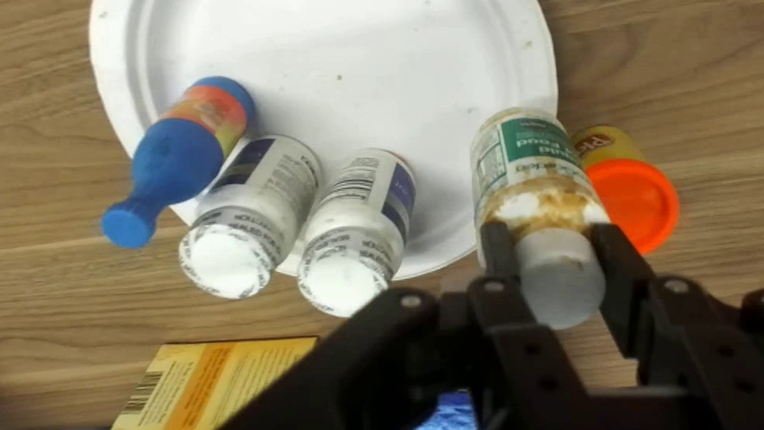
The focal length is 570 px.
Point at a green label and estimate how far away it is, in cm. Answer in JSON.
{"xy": [535, 138], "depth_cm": 20.5}
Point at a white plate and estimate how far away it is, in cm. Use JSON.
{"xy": [355, 3], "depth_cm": 26.7}
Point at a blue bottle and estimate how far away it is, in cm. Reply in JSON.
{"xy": [188, 142], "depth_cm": 23.5}
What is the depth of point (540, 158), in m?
0.190
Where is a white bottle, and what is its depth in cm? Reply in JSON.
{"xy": [237, 243], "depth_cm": 23.8}
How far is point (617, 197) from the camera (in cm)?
25.5
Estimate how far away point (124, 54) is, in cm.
26.5
